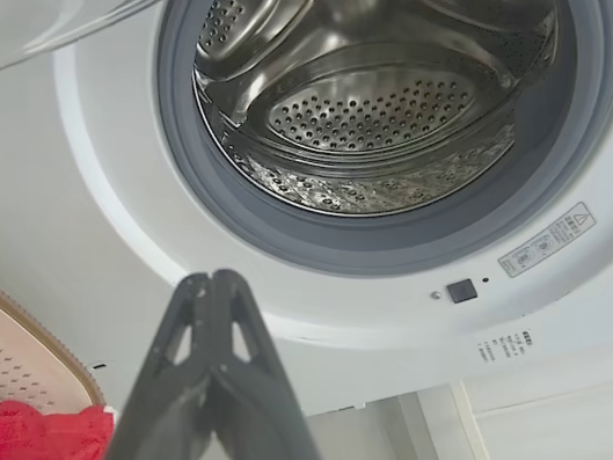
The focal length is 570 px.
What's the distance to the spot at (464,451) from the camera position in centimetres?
205.6 cm.
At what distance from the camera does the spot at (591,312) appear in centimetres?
53.8 cm.
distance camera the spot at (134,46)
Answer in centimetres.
44.0 cm.
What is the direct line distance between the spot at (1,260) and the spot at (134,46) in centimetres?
26.9 cm.
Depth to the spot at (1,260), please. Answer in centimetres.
54.3 cm.
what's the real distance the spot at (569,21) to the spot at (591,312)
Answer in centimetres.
25.5 cm.
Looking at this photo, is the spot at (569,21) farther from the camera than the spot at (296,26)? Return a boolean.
False
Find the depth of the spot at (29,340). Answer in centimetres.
48.7 cm.
